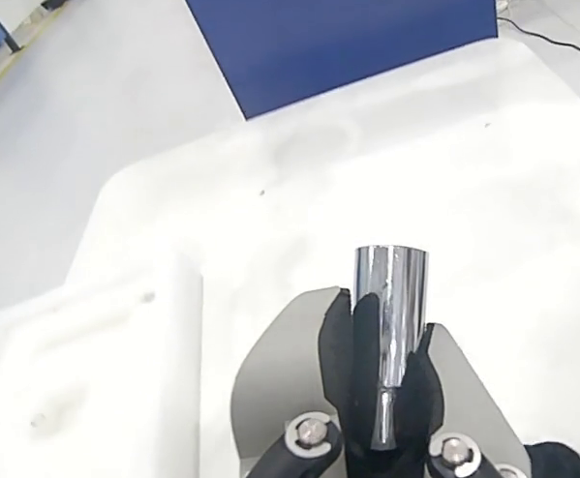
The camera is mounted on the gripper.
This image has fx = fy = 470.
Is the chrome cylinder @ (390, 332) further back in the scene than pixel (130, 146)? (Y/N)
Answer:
N
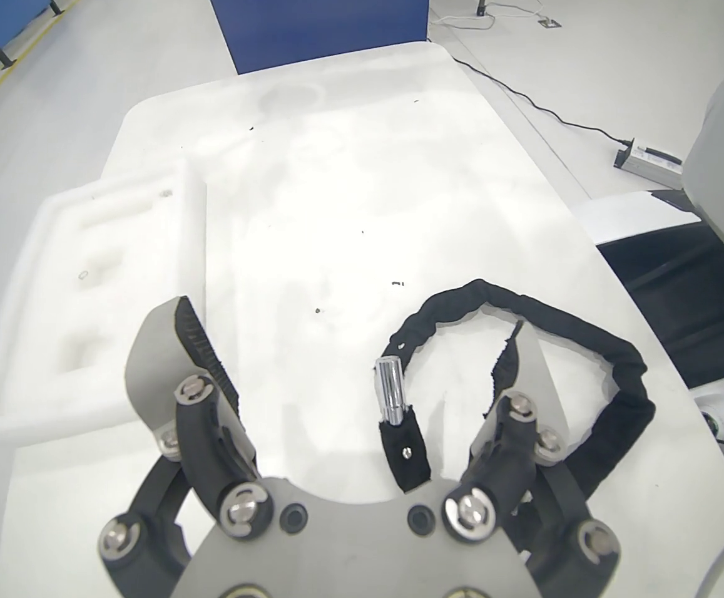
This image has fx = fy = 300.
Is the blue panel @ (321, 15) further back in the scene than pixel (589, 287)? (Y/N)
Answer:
Y
